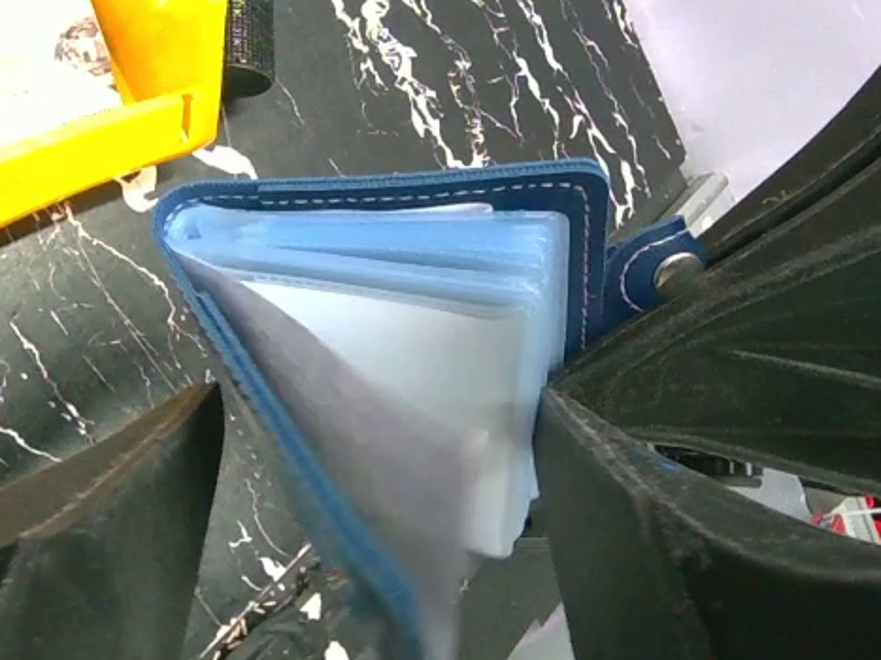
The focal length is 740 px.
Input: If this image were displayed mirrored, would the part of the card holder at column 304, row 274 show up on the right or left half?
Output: Right.
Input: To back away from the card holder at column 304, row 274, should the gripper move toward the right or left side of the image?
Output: Right.
